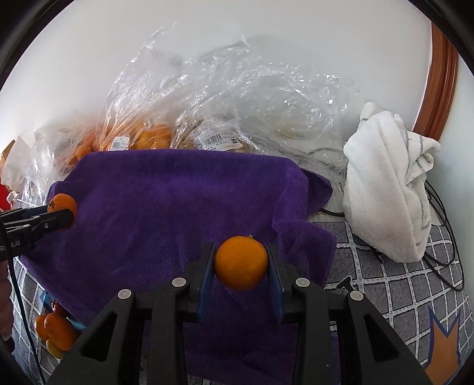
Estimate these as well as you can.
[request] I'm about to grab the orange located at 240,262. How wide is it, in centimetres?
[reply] 3.1
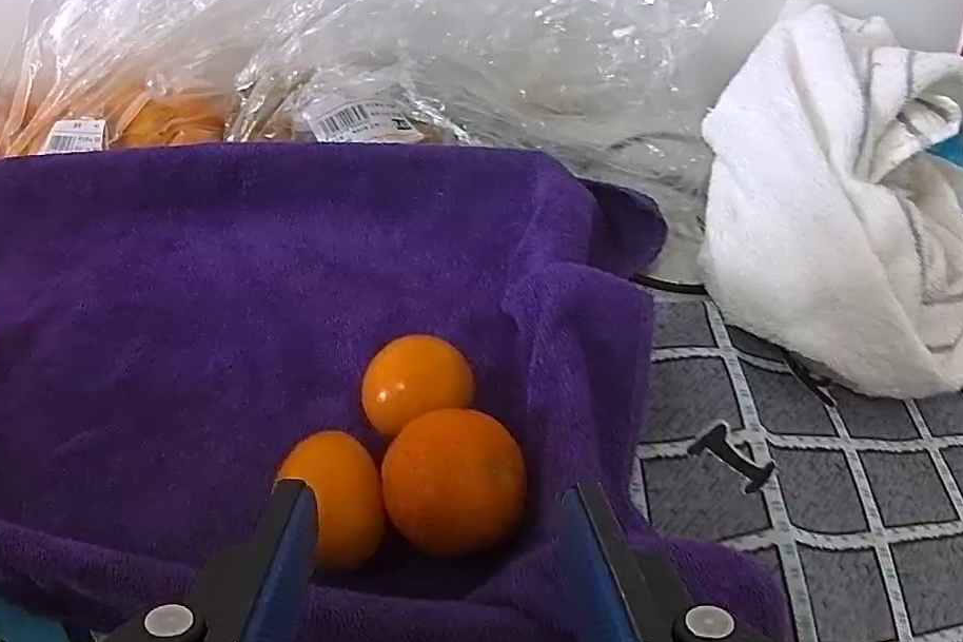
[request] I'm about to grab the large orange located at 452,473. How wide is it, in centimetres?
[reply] 3.7
